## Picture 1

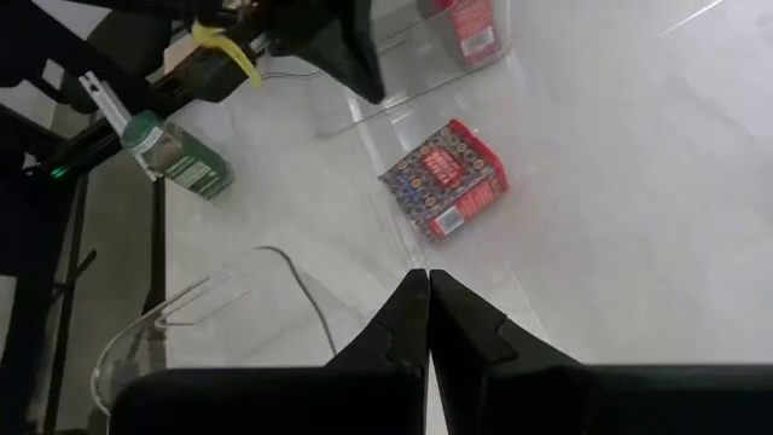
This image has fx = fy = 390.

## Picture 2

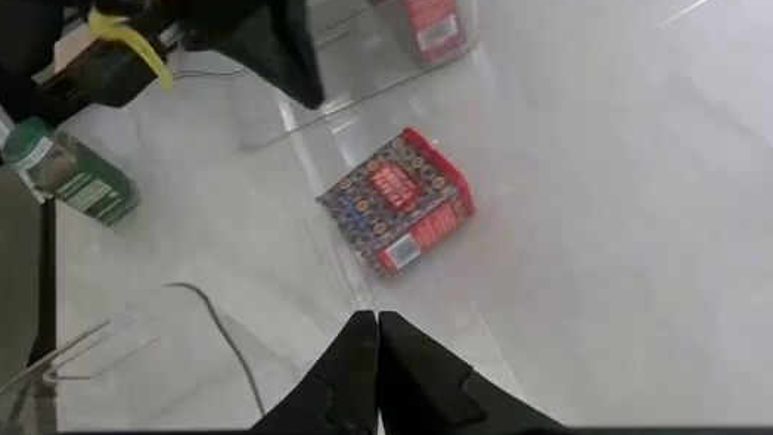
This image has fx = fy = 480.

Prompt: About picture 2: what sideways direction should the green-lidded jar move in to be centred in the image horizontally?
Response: right

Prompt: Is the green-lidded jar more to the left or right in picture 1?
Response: left

